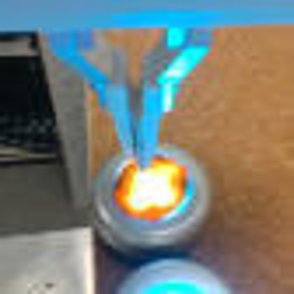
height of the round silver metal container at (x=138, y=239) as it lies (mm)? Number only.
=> 42
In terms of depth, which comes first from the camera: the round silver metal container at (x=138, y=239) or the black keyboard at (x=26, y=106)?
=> round silver metal container
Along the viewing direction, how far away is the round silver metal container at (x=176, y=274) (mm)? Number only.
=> 172
